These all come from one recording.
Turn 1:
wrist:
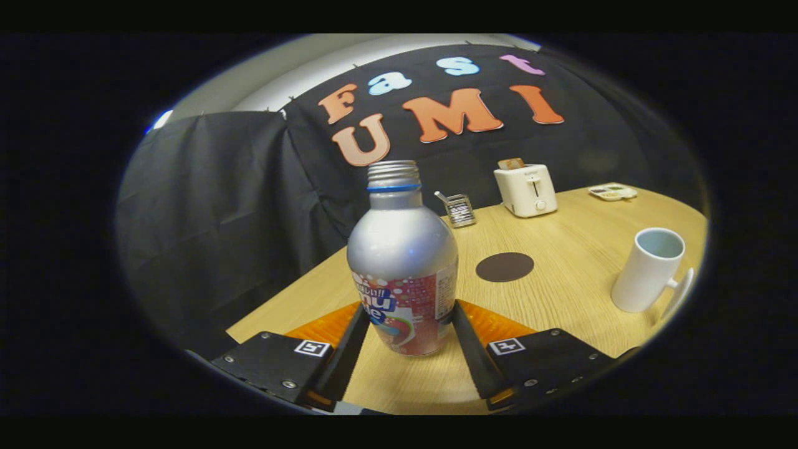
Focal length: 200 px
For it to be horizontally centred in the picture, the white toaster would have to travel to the left.
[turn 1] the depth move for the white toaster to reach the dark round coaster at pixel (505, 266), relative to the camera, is closer
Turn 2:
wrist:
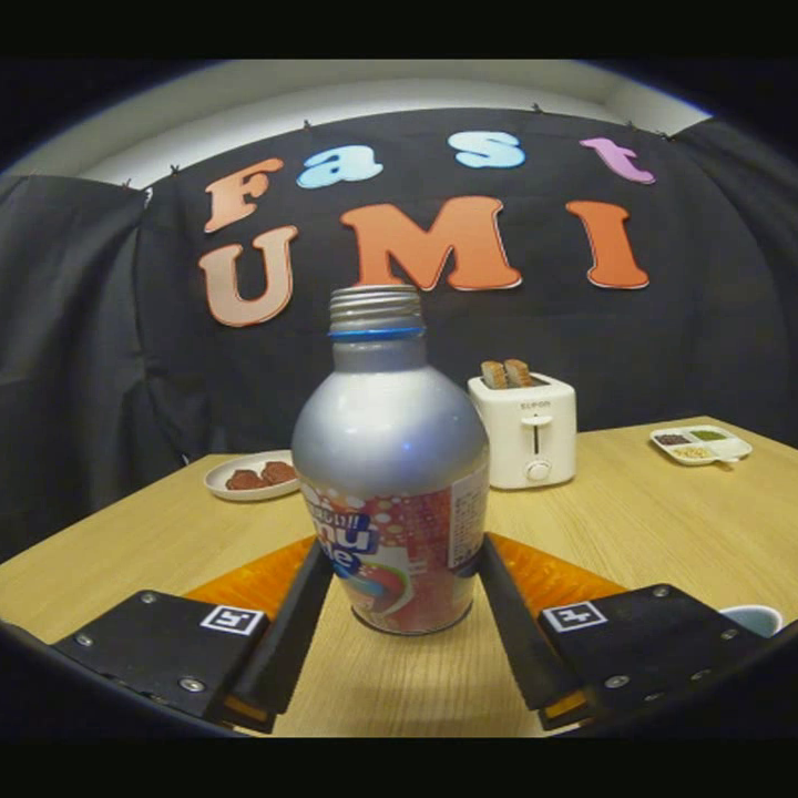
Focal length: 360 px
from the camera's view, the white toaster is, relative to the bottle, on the right.
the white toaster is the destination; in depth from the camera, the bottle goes farther
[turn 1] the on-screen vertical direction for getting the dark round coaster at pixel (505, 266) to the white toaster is up
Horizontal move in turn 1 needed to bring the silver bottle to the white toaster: right.
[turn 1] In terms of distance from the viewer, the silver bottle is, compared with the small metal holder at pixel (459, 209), closer.
